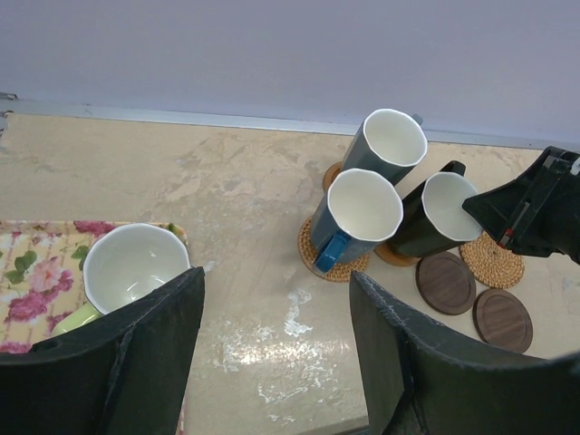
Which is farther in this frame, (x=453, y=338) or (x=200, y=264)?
(x=200, y=264)

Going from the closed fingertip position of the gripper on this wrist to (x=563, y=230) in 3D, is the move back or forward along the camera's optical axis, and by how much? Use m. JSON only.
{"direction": "forward", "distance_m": 0.144}

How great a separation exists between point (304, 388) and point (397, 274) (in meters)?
0.191

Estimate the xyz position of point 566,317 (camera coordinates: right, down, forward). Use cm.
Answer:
(39.5, 14.2, 50.9)

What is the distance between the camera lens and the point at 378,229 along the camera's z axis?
366 mm

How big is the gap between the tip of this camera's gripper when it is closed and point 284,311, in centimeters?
28.2

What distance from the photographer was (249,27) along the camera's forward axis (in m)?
0.416

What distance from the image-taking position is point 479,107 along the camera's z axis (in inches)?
23.19

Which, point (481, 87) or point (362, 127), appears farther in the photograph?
point (481, 87)

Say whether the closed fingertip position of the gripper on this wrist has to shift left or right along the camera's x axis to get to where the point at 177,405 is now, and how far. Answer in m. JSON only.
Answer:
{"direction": "left", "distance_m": 0.030}

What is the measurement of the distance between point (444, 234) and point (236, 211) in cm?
25.1

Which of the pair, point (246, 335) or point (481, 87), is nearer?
point (246, 335)

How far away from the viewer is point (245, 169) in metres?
0.486

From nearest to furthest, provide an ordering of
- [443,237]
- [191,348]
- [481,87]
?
[191,348], [443,237], [481,87]

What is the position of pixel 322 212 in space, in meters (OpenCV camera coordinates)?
(0.027, -0.008, 0.370)

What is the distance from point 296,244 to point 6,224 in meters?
0.323

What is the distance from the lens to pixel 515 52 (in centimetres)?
48.9

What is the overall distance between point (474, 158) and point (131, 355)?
2.096ft

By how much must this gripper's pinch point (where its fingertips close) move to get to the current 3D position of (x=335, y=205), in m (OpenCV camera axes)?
(0.050, -0.040, 0.219)

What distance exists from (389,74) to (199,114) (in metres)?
0.282

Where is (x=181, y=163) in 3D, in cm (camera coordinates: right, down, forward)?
(-15.1, -7.5, 46.7)

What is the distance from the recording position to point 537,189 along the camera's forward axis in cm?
30.8

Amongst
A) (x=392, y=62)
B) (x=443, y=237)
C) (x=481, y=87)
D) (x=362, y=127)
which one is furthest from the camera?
(x=481, y=87)

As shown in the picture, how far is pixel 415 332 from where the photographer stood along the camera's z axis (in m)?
0.082

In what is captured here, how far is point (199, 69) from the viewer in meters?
0.462

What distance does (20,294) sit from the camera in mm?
358

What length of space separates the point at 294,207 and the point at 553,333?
406 mm
